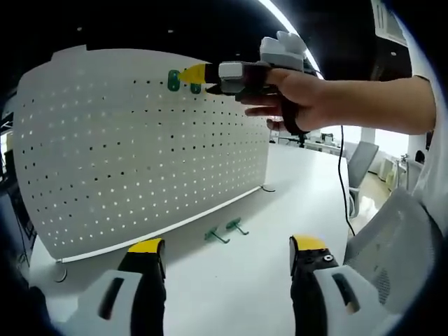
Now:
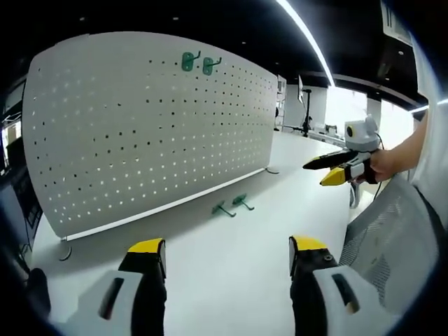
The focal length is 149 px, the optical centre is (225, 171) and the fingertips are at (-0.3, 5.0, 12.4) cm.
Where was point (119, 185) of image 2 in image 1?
[114, 210]
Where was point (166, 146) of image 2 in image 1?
[163, 170]
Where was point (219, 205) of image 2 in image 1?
[212, 231]
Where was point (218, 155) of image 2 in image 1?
[217, 175]
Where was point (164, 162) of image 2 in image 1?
[161, 186]
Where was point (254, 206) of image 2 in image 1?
[248, 230]
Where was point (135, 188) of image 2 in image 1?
[131, 213]
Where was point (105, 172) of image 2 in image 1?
[101, 197]
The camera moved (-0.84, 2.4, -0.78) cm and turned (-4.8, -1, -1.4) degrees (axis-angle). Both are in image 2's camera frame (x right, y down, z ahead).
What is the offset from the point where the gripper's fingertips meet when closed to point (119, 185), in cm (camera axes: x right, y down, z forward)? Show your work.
Match in image 1: (114, 210)
Lens distortion: too large to triangulate
Estimated depth ≈ 22.2 cm
Right of the camera ≈ -19.7 cm
Down from the camera ≈ 2.6 cm
Offset = (right, down, depth) − fingertips = (-19.7, 2.6, 22.2) − (-0.3, 5.0, 12.4) = (-19.4, -2.4, 9.8) cm
Would the fingertips close on that exact spot? no
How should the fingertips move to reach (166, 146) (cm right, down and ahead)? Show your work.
Match in image 1: (163, 170)
Lens distortion: too large to triangulate
Estimated depth ≈ 27.1 cm
Right of the camera ≈ -11.6 cm
Down from the camera ≈ -4.8 cm
Offset = (right, down, depth) − fingertips = (-11.6, -4.8, 27.1) − (-0.3, 5.0, 12.4) = (-11.3, -9.8, 14.7) cm
Would the fingertips close on that exact spot? no
